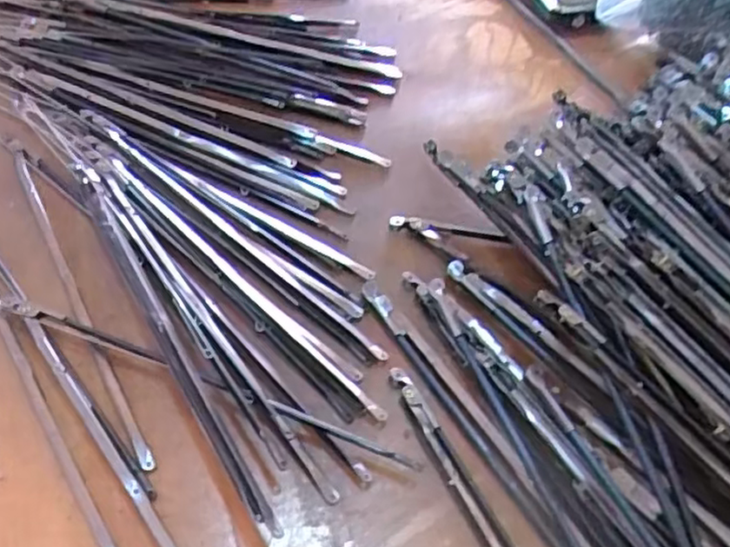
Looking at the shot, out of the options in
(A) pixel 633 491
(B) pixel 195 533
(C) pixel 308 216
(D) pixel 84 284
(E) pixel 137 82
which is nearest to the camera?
(B) pixel 195 533

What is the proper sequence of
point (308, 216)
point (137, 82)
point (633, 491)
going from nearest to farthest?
point (633, 491)
point (308, 216)
point (137, 82)

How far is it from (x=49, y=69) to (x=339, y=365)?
0.747 ft

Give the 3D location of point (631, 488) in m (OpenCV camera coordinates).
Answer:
(0.088, 0.073, 0.247)

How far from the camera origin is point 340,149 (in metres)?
0.352

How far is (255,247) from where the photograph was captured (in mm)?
299

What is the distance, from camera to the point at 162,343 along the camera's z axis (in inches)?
10.04

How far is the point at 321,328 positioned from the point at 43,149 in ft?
0.544

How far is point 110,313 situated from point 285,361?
77mm

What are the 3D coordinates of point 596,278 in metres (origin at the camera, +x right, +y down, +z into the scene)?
(0.084, 0.003, 0.276)

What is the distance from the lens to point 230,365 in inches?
10.00

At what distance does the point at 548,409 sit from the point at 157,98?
0.239 metres

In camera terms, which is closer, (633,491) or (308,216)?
(633,491)

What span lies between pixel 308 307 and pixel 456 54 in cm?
21.3

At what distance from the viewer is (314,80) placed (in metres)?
0.380

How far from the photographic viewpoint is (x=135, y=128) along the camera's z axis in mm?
332

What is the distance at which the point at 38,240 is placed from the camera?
289 millimetres

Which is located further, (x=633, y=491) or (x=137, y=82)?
(x=137, y=82)

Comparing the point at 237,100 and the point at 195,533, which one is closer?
the point at 195,533

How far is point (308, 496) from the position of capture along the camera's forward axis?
0.775 ft

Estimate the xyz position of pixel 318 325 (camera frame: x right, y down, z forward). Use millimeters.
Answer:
(-20, 21, 281)

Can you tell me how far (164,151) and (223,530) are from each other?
18.4 cm

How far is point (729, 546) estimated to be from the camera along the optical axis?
24.1 centimetres
